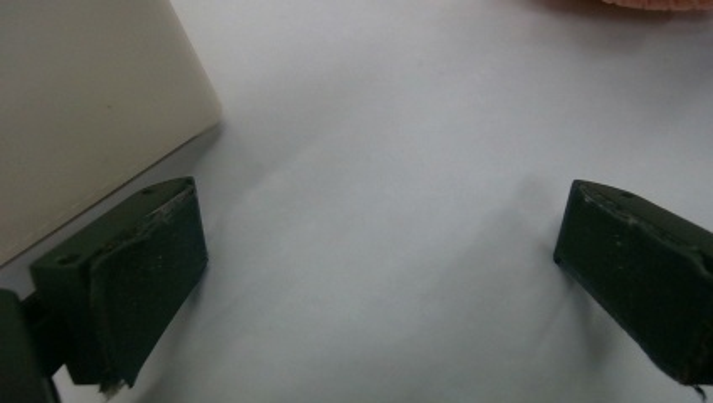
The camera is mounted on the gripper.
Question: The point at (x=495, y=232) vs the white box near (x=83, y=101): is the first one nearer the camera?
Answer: No.

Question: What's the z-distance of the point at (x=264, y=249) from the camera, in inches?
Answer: 3.4

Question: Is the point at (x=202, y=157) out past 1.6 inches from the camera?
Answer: Yes.

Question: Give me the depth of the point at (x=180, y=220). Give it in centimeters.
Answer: 7.4

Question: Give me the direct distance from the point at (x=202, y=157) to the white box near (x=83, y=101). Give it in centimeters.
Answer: 2.8

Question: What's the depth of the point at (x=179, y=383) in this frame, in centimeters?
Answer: 7.5

